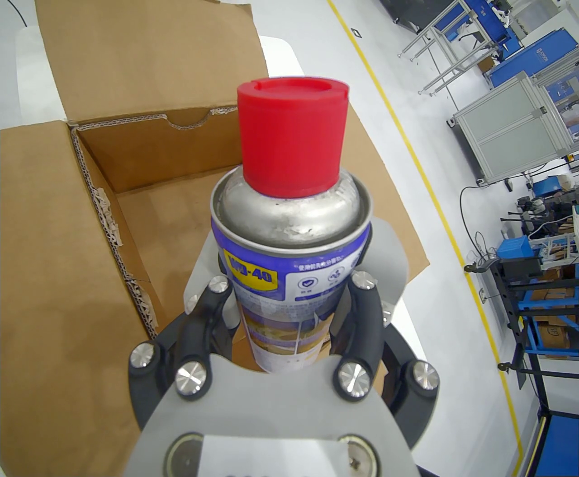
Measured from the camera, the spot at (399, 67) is 99 inches away.
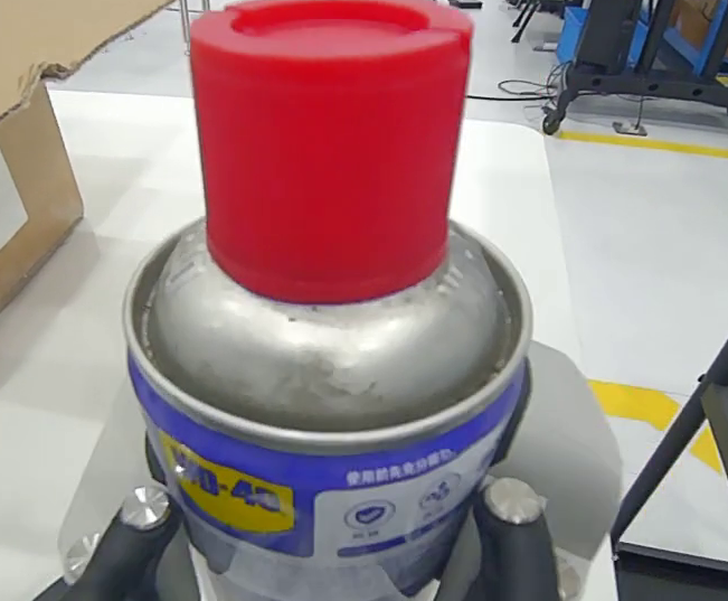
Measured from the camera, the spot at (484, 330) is 3 inches away.
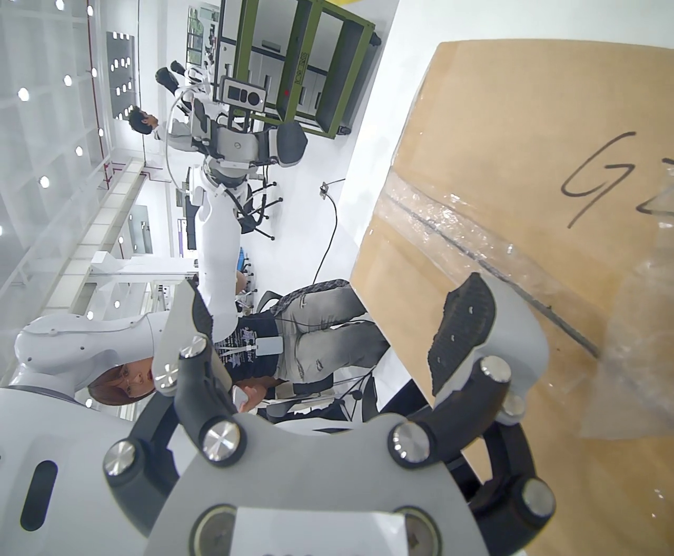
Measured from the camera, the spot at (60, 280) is 160 inches away.
